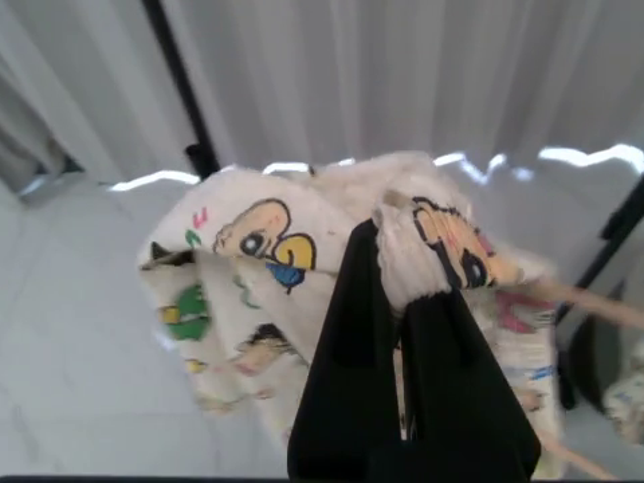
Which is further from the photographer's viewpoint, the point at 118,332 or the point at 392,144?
the point at 392,144

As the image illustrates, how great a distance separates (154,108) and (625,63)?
140.7 centimetres

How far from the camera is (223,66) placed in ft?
4.12

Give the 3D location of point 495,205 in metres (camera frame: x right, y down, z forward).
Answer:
(0.589, -0.120, 1.436)

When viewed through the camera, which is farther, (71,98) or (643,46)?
(71,98)

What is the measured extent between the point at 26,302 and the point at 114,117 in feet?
2.10

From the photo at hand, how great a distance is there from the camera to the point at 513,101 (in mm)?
1280

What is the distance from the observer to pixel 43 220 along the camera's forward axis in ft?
5.14

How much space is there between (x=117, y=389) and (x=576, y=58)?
1.54 meters

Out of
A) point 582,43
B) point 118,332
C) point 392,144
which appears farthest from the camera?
point 392,144

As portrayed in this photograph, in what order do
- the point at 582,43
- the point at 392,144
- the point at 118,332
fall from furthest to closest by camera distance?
the point at 392,144 → the point at 118,332 → the point at 582,43

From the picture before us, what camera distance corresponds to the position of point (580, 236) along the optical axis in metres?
1.33

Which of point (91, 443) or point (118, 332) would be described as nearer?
point (91, 443)

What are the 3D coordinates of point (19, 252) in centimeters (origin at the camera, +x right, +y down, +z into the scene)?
(-100.7, 3.8, 150.2)

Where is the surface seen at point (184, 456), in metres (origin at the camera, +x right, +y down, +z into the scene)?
(-0.334, 0.528, 1.076)

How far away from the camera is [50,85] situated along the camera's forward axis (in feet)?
4.21

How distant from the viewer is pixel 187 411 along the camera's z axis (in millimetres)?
1143

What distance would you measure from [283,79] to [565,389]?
3.741 ft

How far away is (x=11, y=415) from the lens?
118.5cm

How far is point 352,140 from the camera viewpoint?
145.3 centimetres

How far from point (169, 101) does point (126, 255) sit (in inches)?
20.23

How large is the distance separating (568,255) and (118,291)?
1.40m

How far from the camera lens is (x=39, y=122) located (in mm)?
1509
